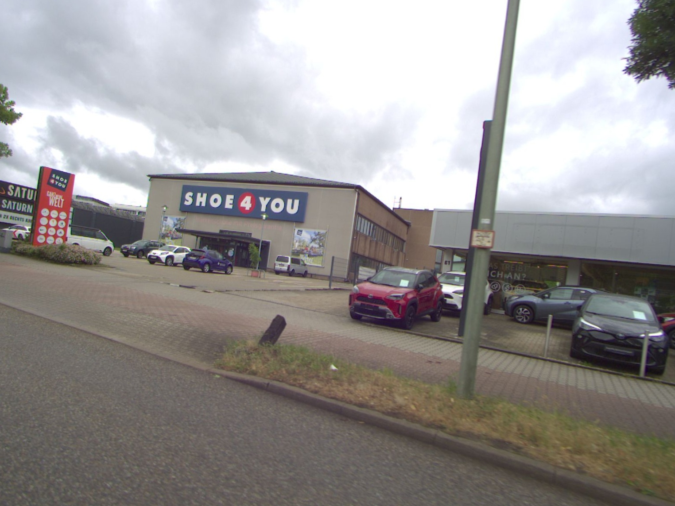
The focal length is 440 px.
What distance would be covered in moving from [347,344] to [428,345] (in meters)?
2.11

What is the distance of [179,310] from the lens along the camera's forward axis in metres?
10.0

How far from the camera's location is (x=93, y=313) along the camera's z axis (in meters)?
8.38

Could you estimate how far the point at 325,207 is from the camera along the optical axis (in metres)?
48.6

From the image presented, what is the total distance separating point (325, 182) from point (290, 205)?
486 cm

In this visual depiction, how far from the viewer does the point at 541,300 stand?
16.0 meters

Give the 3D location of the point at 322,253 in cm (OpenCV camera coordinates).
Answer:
(-174, 2, 4825)

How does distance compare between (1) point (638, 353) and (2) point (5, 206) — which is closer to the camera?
(1) point (638, 353)

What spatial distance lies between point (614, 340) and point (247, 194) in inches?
1827

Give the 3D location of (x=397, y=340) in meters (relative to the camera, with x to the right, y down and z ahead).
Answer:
(1.33, 1.91, 9.94)

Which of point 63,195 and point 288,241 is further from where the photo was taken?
point 288,241

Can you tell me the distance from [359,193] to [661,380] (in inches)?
1561

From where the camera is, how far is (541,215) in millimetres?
16926

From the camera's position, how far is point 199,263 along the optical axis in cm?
2753

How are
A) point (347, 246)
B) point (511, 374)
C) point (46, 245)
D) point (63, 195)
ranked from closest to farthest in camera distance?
point (511, 374), point (46, 245), point (63, 195), point (347, 246)

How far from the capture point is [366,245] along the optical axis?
171ft

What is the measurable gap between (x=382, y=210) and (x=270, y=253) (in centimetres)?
1555

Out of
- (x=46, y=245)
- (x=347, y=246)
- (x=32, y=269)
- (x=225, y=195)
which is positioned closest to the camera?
(x=32, y=269)

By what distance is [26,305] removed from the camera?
836 cm

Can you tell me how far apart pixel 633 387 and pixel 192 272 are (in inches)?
920

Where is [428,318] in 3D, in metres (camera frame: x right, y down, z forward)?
(2.97, 2.09, 14.54)

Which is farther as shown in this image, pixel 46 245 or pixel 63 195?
pixel 63 195

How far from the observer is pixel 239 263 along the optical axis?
49.8 metres
